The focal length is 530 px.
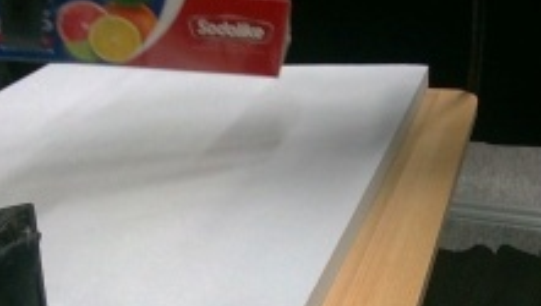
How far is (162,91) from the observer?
1.896 feet

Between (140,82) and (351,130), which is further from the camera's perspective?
(140,82)

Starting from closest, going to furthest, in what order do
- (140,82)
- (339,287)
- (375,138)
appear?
(339,287)
(375,138)
(140,82)

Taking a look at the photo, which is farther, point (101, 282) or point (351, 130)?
point (351, 130)

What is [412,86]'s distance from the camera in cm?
50.3

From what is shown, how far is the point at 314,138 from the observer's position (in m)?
0.44

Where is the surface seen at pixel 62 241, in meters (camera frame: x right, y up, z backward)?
(-0.142, -0.060, -0.353)

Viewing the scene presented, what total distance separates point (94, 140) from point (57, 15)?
0.19 metres

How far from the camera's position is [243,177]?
397 mm

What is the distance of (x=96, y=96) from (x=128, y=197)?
23.9 centimetres

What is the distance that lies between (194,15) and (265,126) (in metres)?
0.16

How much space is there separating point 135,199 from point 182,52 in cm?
11.5

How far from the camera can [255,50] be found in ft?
1.14

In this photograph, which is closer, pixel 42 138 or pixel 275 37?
pixel 275 37

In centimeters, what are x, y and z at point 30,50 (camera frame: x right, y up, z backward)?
(-14.8, 6.3, -32.9)

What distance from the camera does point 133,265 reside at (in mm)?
321

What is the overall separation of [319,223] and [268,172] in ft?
0.26

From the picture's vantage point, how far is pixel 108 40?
33.5cm

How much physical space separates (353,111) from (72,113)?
292 mm

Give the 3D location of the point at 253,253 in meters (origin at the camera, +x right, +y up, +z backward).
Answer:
(-0.011, -0.061, -0.317)

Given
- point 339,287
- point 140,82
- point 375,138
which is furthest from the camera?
point 140,82

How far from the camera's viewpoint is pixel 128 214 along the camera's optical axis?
372mm

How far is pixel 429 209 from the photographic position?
36.4cm
